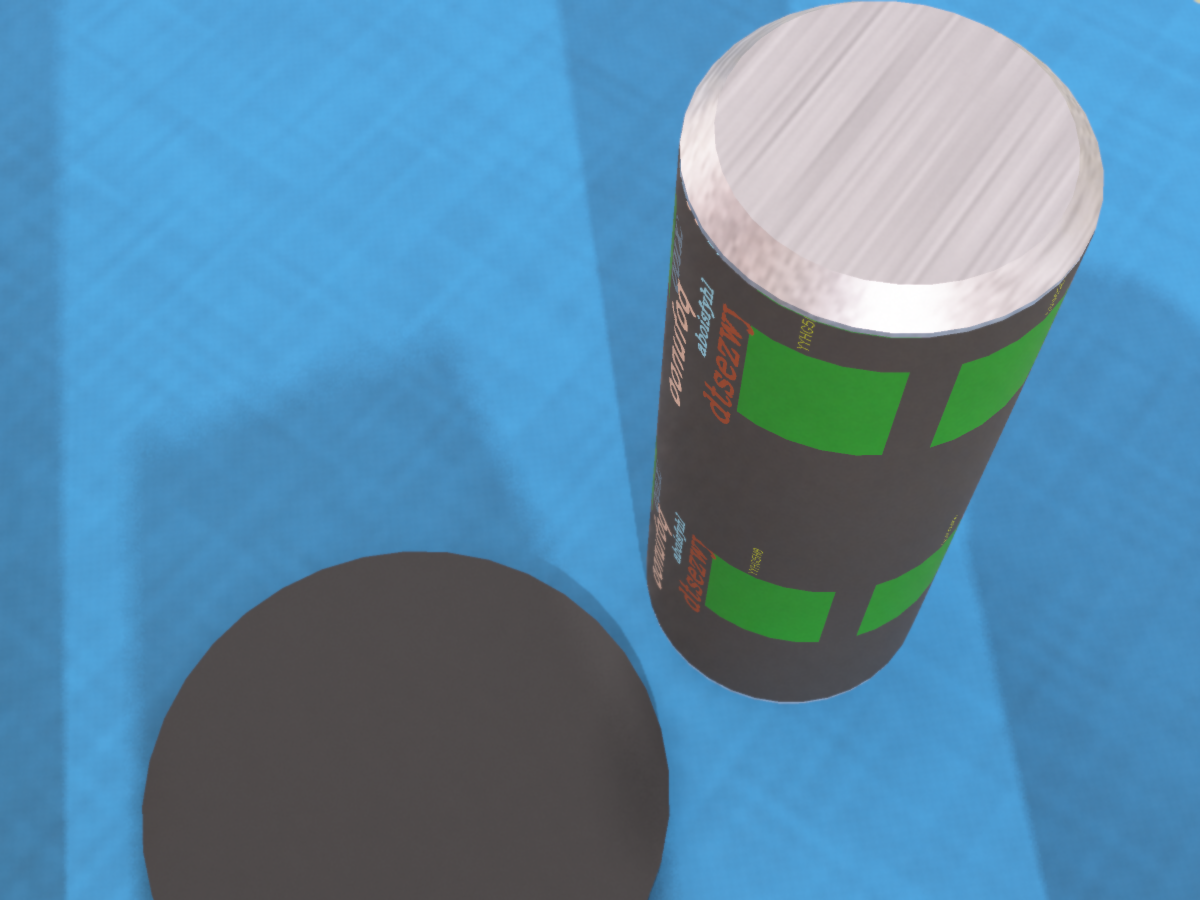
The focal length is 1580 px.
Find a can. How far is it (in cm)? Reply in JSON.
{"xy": [849, 328], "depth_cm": 18.7}
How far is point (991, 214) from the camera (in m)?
0.19
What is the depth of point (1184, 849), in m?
0.29
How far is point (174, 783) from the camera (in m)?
0.29
